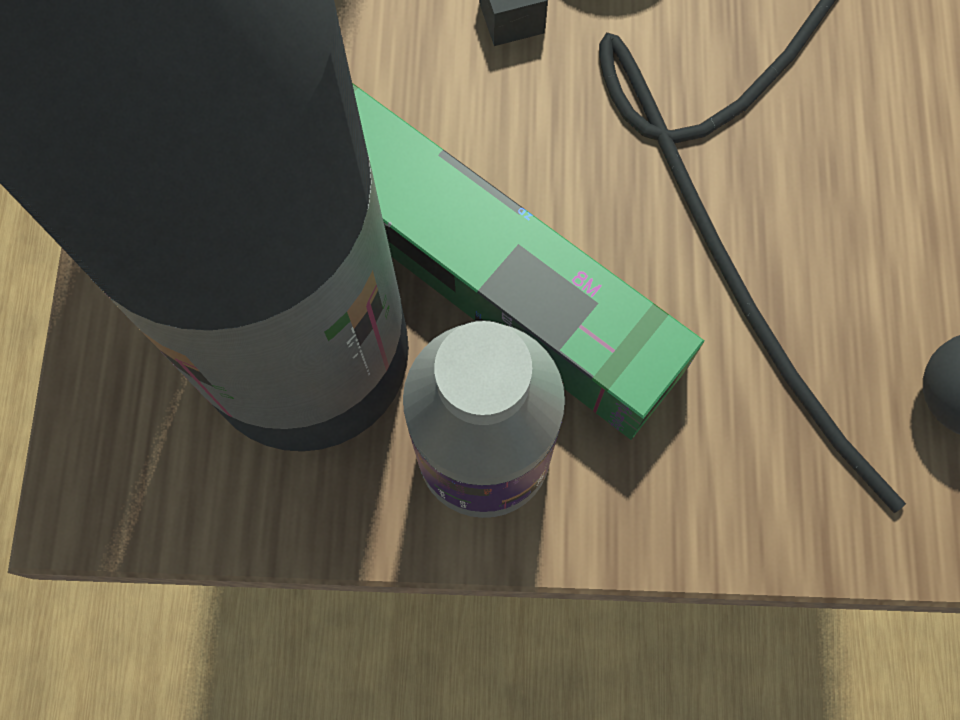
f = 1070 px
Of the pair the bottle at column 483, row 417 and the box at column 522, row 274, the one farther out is the box.
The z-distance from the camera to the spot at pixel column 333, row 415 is 40.2 centimeters.
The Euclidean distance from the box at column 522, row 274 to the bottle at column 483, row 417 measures 11.2 centimeters.
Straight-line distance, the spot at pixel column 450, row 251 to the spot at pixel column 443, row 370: 11.1 centimeters.
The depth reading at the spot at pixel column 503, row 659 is 128.1 centimeters.
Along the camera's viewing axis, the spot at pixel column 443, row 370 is 32.6 centimeters out.
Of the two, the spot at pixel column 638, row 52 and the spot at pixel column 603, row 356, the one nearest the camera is the spot at pixel column 603, row 356.
